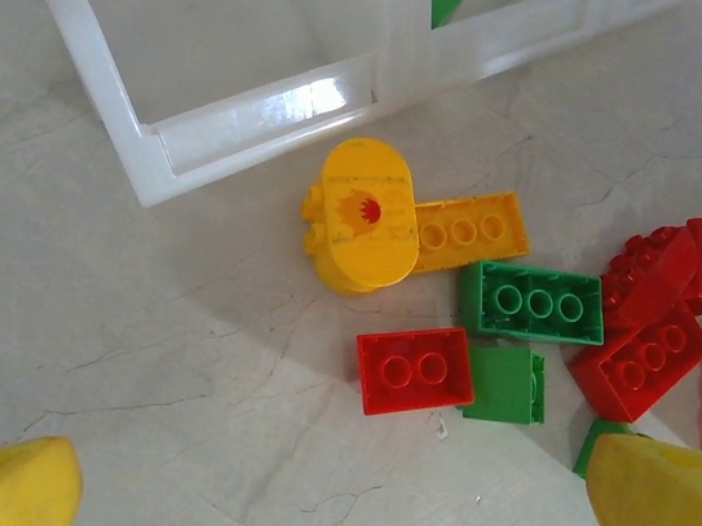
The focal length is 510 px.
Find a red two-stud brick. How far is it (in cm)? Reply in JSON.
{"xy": [409, 368], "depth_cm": 20.8}
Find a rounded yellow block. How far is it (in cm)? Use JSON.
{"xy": [363, 239], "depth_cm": 20.4}
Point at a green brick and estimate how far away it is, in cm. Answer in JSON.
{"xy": [510, 300], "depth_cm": 23.0}
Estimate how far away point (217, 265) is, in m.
0.219
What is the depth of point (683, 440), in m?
0.258
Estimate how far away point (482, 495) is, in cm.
22.8
